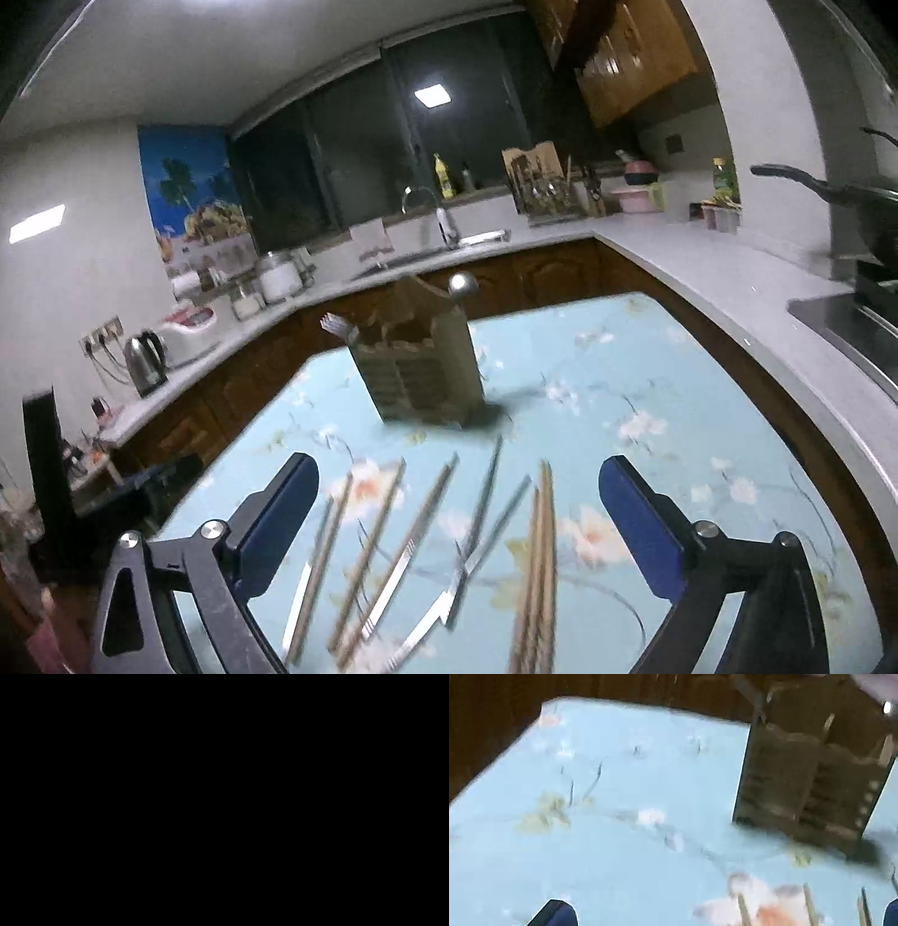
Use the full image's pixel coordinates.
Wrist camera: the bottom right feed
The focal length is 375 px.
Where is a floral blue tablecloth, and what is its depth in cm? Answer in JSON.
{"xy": [563, 852], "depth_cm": 31.3}
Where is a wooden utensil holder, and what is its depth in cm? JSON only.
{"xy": [811, 784], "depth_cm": 37.0}
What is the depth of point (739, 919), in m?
0.29
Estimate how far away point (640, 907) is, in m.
0.28
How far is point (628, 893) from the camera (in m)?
0.29
